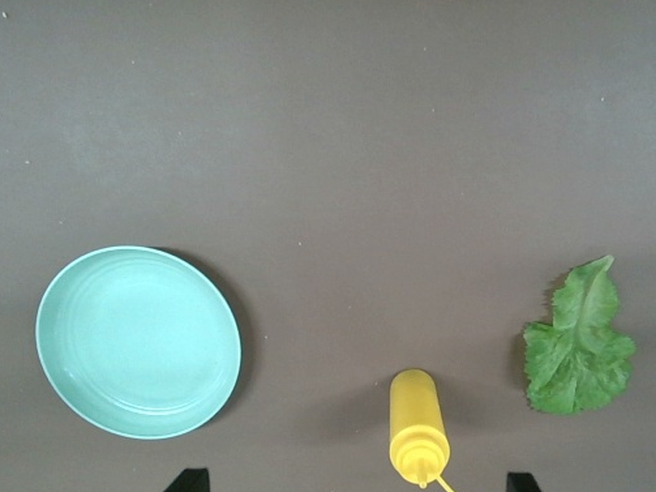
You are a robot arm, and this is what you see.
Prompt: A robot computes the horizontal offset from the yellow squeeze bottle seen at [419, 424] to the lettuce leaf seen at [579, 343] in image pixels, with x increasing rightward. Is that offset positive or negative?
Options: positive | negative
Response: positive

Prompt: A bar sliding in from the left side of the image would reach which one last, the yellow squeeze bottle seen at [419, 424] or the lettuce leaf seen at [579, 343]?
Options: the lettuce leaf | the yellow squeeze bottle
Response: the lettuce leaf

